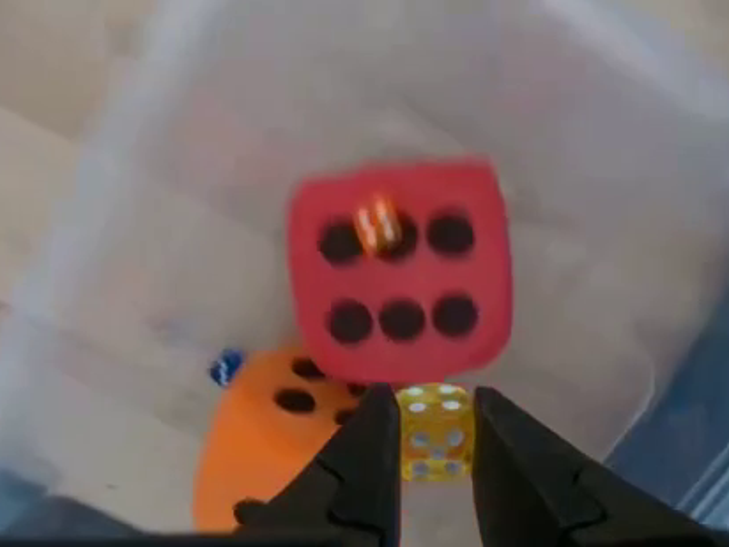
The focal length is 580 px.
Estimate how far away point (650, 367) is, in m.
0.299
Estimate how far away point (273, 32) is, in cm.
26.5
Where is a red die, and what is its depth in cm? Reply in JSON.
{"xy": [391, 273], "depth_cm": 18.4}
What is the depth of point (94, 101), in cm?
27.4
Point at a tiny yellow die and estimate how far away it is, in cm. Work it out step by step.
Pixel: (436, 431)
Opposite edges: (435, 383), (435, 480)
Apparent size = 480 − 383 = 97 px
Real size ≈ 1.8 cm
Depth = focal length × real size ÷ apparent size = 580 × 1.8 ÷ 97 = 10.8 cm
